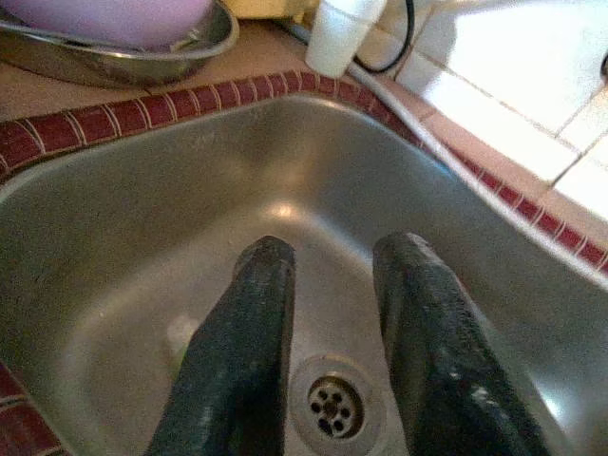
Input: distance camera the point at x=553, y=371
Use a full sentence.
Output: The camera sees the point at x=553, y=371 at a depth of 0.32 m.
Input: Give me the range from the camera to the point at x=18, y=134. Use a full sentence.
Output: Looking through the camera, the point at x=18, y=134 is about 0.17 m away.
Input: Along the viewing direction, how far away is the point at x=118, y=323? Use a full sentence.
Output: The distance between the lens and the point at x=118, y=323 is 0.28 m.
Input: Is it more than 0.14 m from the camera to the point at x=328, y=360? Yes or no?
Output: Yes.
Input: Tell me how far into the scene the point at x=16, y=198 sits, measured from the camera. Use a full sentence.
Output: The distance between the camera and the point at x=16, y=198 comes out to 0.17 m.
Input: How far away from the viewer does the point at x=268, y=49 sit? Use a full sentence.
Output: From the look of it, the point at x=268, y=49 is 0.32 m from the camera.
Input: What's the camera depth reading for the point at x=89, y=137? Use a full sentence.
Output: From where the picture was taken, the point at x=89, y=137 is about 0.19 m away.
